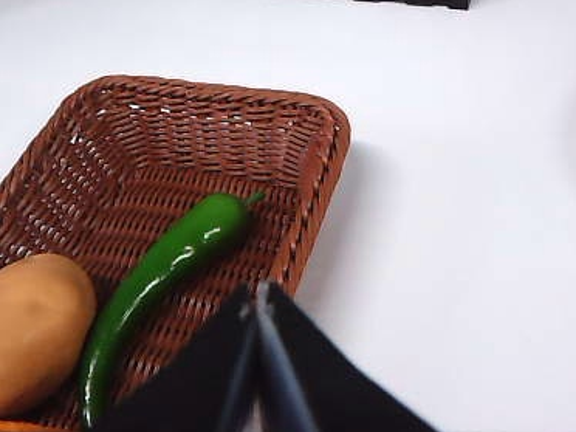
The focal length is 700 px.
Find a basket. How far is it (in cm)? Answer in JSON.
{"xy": [140, 146], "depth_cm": 48.2}
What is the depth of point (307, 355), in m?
0.10
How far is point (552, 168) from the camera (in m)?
0.44
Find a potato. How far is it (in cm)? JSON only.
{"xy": [11, 333], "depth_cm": 34.0}
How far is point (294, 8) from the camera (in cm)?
60.8
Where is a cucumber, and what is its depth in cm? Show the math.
Position in the image: (157, 290)
Opposite edges: (79, 388), (230, 195)
Span in the image = √((230 − 79)² + (388 − 195)²) = 245 px
Actual span ≈ 13.2 cm
Distance = focal length × actual span / span in the image = 700 × 13.2 / 245 = 37.7 cm
